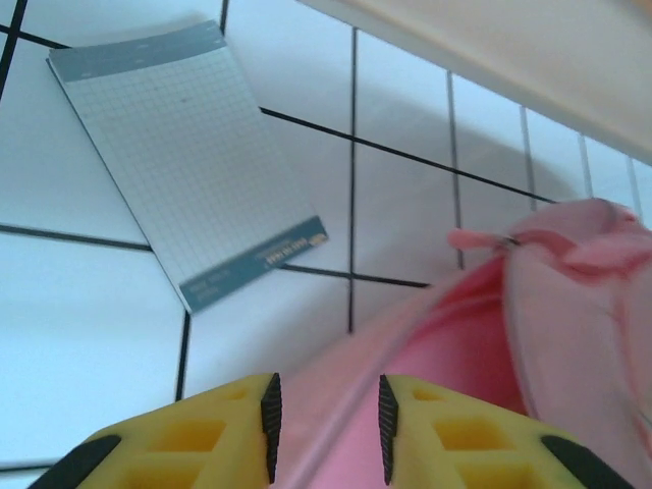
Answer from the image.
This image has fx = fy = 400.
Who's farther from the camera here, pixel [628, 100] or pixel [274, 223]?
pixel [628, 100]

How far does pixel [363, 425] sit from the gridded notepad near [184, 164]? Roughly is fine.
around 175 millimetres

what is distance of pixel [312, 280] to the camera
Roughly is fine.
around 248 millimetres

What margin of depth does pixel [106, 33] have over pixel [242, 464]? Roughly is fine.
around 164 millimetres

